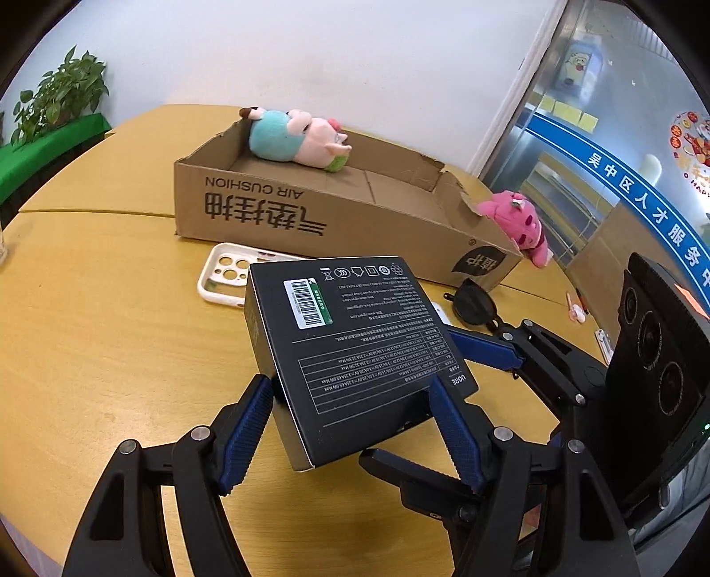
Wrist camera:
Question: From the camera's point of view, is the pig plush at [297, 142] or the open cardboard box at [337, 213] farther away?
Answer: pig plush

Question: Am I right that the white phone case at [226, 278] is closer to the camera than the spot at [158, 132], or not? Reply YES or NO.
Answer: YES

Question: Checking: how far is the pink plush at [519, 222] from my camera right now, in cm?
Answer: 52

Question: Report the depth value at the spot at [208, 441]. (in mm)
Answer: 68

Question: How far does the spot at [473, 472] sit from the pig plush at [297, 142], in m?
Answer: 0.48

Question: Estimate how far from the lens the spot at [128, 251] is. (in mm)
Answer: 222

